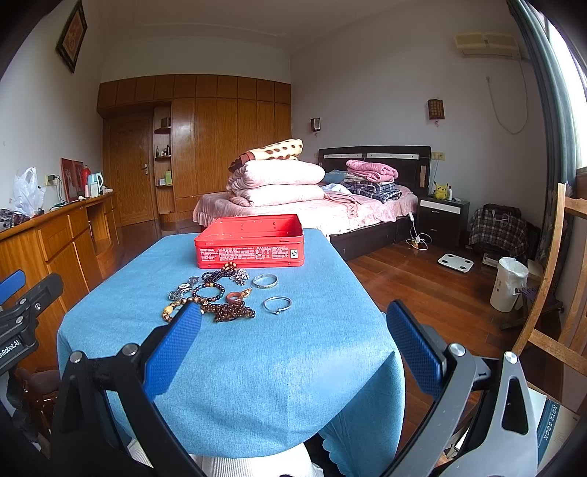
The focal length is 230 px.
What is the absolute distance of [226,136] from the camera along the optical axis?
3.445 metres

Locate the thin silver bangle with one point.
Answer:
(277, 305)

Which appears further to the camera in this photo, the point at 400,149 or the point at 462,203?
the point at 400,149

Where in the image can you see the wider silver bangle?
[265,281]

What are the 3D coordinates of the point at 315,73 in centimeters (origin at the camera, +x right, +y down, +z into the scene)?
(37.7, -297.4, 320.6)

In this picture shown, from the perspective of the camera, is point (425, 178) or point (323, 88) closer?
point (425, 178)

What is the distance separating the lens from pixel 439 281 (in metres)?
1.336

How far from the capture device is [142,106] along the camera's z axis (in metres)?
2.596

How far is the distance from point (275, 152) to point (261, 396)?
1.532 metres

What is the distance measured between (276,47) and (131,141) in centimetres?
334.3

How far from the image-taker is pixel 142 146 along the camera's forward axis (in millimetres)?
3062

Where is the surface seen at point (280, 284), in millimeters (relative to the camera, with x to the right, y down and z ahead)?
(-26, 82, 418)

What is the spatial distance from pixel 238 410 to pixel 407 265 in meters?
1.738

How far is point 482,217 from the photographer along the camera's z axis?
1.558 meters

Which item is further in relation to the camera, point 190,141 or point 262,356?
point 190,141

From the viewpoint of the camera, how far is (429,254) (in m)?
1.787

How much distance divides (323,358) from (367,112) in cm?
325.2

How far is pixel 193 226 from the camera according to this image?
3111mm

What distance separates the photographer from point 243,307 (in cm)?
33.3
